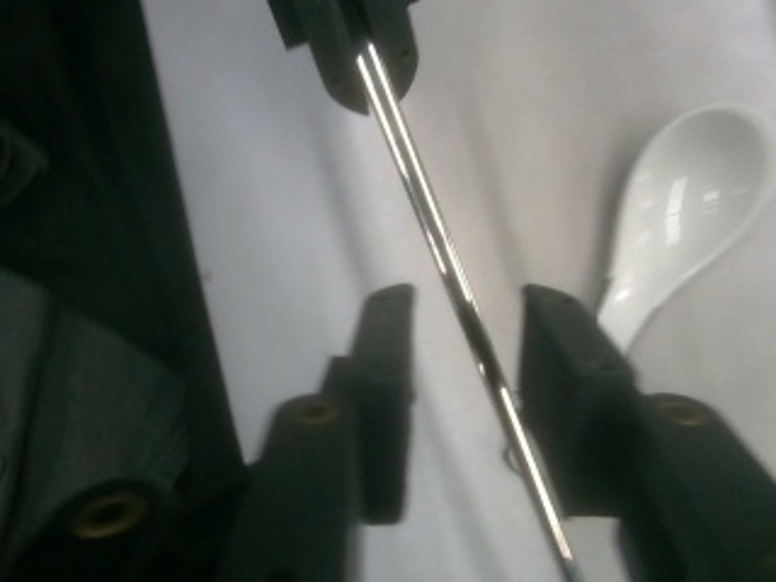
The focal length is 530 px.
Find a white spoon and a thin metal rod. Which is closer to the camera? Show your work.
White spoon: at (702, 178), depth ≈ 17.1 cm
Thin metal rod: at (369, 64), depth ≈ 12.0 cm
Compare the depths: 12.0 < 17.1
Answer: thin metal rod
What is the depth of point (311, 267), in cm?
17.7
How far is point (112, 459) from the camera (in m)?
0.217
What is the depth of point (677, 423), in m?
0.068
